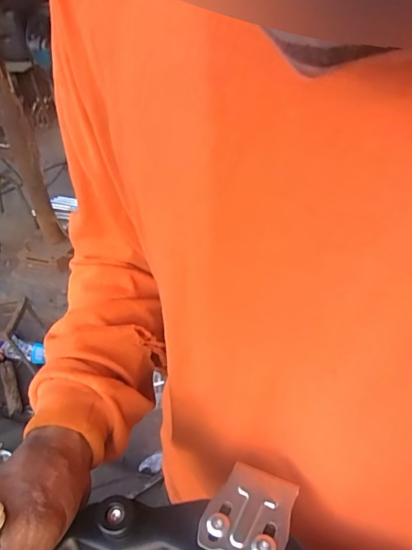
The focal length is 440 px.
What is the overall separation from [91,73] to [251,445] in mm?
230

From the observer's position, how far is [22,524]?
197 mm

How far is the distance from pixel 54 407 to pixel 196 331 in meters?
0.111

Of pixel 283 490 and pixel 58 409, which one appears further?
pixel 58 409

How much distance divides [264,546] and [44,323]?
188.4cm

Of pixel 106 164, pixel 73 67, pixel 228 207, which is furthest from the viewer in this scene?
pixel 106 164

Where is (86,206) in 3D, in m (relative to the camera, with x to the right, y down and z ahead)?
(-0.090, -0.047, 0.333)

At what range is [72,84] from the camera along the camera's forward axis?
26.0cm

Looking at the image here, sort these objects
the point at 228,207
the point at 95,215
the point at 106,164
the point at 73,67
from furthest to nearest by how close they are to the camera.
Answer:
the point at 95,215, the point at 106,164, the point at 73,67, the point at 228,207

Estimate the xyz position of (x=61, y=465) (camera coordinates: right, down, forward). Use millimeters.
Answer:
(-85, 112, 231)

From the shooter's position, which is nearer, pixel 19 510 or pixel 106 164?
pixel 19 510

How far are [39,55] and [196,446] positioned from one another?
108.34 inches

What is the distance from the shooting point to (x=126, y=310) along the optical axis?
34.2 cm

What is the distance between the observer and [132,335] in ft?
1.055

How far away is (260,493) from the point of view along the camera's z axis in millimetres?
231

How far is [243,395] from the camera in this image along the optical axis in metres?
0.248

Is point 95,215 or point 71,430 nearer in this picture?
point 71,430

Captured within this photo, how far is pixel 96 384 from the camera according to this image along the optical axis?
282 mm

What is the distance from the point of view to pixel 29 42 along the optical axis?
2513 millimetres

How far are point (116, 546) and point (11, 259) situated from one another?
225.1 cm

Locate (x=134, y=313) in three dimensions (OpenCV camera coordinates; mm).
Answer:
(-58, 33, 344)

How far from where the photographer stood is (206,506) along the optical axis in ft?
0.750

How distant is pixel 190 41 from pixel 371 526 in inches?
9.67
